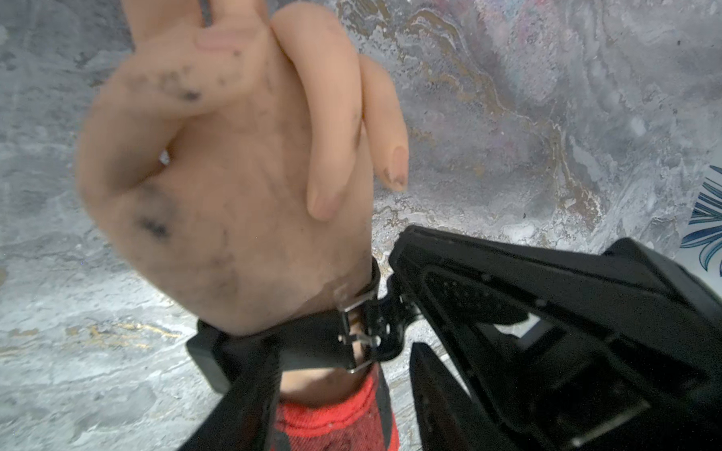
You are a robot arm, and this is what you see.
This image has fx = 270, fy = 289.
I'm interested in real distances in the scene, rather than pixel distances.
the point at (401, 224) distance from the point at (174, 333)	12.8 centimetres
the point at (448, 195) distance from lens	17.4 centimetres
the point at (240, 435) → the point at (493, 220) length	18.9 centimetres
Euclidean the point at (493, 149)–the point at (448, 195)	4.2 centimetres
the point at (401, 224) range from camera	16.4 centimetres
